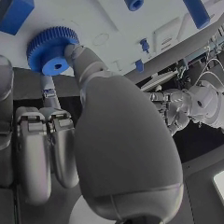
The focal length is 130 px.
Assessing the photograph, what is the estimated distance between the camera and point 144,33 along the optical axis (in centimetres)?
18.6

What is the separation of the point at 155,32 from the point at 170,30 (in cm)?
3.2

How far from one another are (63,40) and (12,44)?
4.9 cm

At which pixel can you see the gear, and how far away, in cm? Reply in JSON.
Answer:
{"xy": [51, 51], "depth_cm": 9.9}

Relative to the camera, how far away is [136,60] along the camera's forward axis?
0.312 metres

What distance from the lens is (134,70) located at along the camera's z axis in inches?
17.04

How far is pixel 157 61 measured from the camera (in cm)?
45.8

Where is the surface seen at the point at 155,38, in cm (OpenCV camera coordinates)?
(8.6, -10.5, 21.6)

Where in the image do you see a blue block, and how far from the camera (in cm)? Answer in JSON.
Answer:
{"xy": [14, 2], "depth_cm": 3.4}

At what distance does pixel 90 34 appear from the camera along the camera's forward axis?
13.1 cm

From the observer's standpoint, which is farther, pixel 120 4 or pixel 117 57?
pixel 117 57

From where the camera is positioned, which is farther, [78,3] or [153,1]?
[153,1]

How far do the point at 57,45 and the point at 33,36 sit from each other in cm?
2.3

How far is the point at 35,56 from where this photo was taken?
0.315ft

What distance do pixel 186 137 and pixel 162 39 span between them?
2993 millimetres

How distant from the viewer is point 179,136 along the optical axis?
2738 millimetres

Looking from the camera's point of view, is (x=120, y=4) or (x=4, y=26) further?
(x=120, y=4)

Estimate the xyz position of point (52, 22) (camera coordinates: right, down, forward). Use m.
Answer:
(-0.048, -0.061, 0.086)

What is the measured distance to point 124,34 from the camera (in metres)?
0.163
